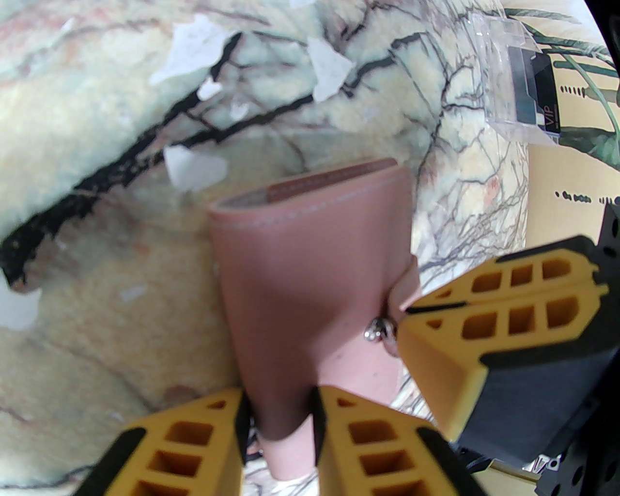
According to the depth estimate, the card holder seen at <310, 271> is 7.9 centimetres from the camera.
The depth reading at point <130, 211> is 6.8 centimetres.
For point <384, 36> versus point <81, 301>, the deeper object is point <384, 36>.
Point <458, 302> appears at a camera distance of 8.3 centimetres.
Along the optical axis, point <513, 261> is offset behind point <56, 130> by 3.0 centimetres.
